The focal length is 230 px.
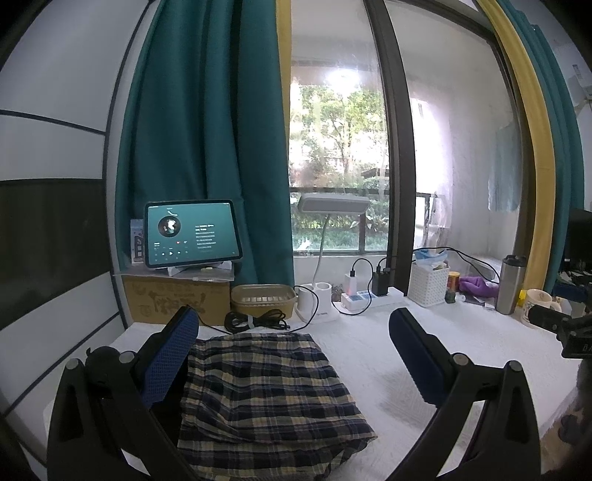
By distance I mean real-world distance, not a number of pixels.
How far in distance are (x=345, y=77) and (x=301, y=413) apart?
39.25 inches

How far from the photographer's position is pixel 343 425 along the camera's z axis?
206mm

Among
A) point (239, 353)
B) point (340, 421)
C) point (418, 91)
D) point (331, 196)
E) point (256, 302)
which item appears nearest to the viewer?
point (340, 421)

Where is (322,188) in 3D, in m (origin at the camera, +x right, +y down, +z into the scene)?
(0.106, -0.196, 0.771)

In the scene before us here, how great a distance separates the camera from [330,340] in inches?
17.53

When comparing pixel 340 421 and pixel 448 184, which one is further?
pixel 448 184

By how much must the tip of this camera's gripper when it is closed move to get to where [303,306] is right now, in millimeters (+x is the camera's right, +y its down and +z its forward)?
(27, 119, 421)

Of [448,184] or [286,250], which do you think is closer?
[286,250]

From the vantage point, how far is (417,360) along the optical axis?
0.069 metres

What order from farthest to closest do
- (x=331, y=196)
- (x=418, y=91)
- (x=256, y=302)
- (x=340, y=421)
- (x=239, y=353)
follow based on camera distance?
1. (x=418, y=91)
2. (x=256, y=302)
3. (x=331, y=196)
4. (x=239, y=353)
5. (x=340, y=421)

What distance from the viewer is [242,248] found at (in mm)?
591

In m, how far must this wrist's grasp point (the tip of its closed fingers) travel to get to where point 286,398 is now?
0.210

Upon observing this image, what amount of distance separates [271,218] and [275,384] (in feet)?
1.298

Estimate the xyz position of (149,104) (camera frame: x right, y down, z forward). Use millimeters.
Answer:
(-449, -441, 507)

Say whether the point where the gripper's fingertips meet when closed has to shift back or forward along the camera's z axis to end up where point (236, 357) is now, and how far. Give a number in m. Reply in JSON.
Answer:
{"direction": "forward", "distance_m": 0.169}

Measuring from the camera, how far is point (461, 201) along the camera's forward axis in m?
0.818

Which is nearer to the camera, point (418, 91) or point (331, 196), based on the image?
point (331, 196)

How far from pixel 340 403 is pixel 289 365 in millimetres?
98

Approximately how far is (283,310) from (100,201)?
1.819 feet

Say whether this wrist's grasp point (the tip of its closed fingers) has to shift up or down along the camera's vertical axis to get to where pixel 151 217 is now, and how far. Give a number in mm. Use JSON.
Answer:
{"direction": "up", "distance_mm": 98}

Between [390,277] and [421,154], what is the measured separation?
525mm

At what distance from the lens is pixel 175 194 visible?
0.596 m

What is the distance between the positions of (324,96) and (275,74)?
0.302 meters

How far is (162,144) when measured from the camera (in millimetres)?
567

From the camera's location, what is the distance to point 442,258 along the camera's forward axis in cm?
53.3

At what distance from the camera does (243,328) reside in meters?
0.469

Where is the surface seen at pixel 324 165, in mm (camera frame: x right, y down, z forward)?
(111, -276, 755)
